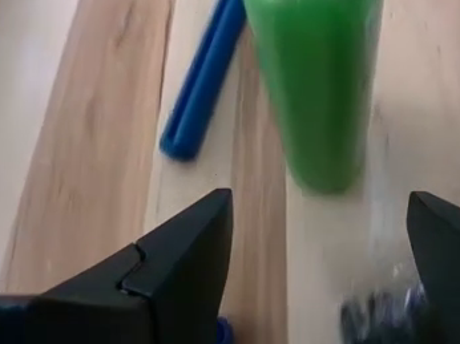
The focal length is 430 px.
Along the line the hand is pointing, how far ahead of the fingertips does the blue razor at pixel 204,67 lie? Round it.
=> Projected onto the approach axis, the distance from the fingertips to the blue razor at pixel 204,67 comes to 6 cm.
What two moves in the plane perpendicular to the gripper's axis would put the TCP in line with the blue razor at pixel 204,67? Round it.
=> To center the blue razor at pixel 204,67 on the tool axis, the gripper moves 4 cm to the left and 3 cm up.
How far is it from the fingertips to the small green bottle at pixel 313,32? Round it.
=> The distance separating the small green bottle at pixel 313,32 from the fingertips is 6 cm.
